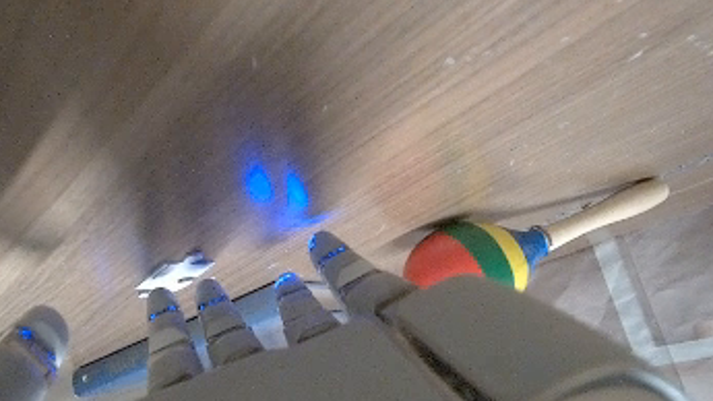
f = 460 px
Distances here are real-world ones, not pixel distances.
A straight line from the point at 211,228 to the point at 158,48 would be 10.1 cm long.
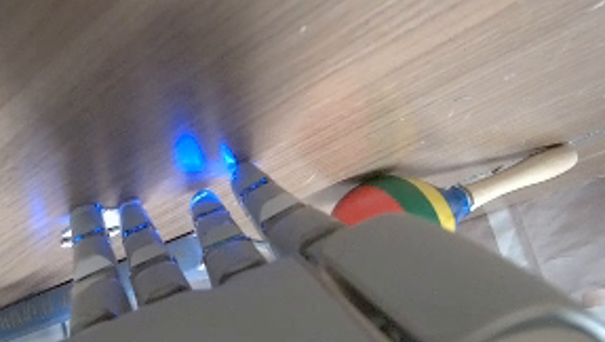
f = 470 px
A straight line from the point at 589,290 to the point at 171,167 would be 54.4 cm long.
